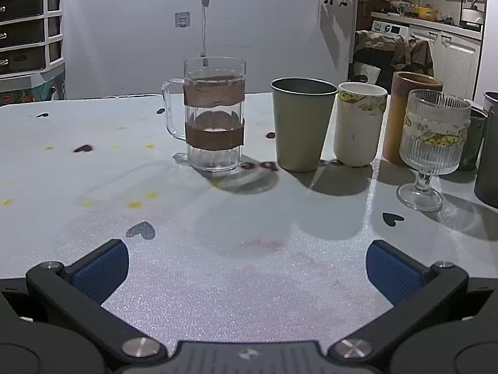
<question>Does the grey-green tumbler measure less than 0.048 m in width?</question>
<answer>no</answer>
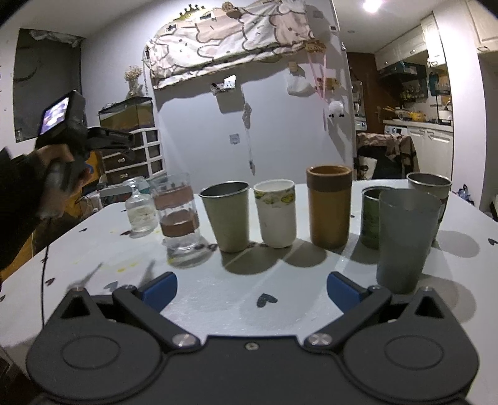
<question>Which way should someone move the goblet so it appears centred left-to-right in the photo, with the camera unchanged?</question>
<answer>right</answer>
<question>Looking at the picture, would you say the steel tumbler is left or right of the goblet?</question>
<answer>right</answer>
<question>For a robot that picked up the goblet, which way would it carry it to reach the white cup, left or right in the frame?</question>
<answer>right</answer>
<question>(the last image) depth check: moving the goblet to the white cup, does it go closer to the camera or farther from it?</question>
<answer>closer</answer>
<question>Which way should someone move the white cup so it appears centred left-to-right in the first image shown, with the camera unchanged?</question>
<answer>left</answer>
